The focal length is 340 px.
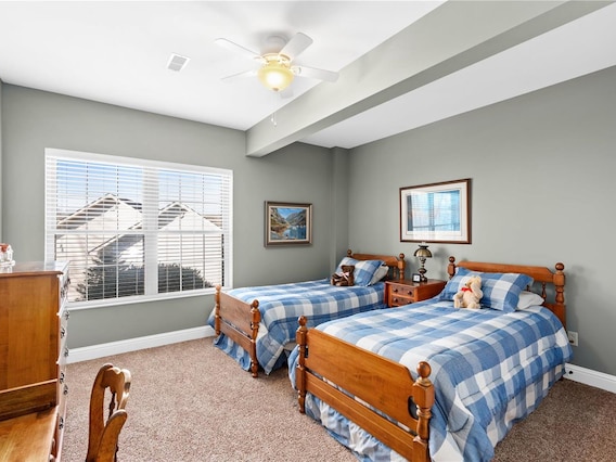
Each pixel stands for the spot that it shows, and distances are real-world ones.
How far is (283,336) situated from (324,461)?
4.40ft

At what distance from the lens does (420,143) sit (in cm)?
436

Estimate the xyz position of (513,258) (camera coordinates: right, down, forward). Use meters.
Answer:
(2.11, 0.29, 3.40)

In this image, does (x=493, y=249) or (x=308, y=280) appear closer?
(x=493, y=249)

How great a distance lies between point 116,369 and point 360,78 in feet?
8.07

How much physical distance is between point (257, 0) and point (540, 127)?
2.84 metres

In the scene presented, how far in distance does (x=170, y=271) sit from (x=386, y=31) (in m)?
3.46

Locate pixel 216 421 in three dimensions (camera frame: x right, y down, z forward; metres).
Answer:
(-0.66, 1.39, 2.49)

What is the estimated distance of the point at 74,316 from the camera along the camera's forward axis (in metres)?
3.63

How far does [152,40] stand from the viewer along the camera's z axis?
8.22 ft

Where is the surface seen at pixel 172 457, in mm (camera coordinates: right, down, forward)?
(-828, 1393, 2122)

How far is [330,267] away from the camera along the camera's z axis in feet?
17.8

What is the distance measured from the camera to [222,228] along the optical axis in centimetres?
455

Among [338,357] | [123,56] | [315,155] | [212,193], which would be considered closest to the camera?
[338,357]

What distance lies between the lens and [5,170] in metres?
3.28

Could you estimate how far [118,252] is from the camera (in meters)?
3.90

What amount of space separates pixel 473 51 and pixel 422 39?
380mm

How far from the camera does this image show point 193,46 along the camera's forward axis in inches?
101

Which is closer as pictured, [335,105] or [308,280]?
[335,105]

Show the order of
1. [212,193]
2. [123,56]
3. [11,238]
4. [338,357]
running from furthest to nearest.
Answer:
[212,193], [11,238], [123,56], [338,357]

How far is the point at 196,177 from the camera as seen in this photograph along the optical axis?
4348mm

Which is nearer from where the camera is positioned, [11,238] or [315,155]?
[11,238]

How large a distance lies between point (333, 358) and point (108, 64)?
9.70ft
